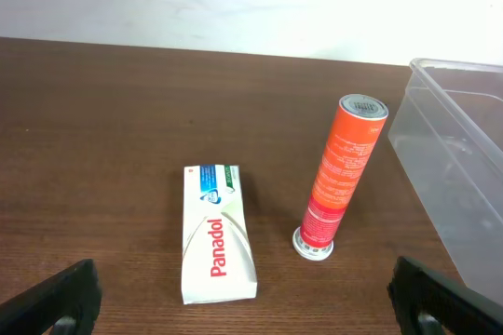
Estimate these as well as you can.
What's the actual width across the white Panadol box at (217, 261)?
The white Panadol box at (217, 261): about 0.047 m.
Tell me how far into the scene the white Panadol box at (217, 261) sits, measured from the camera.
Looks like 0.211 m.
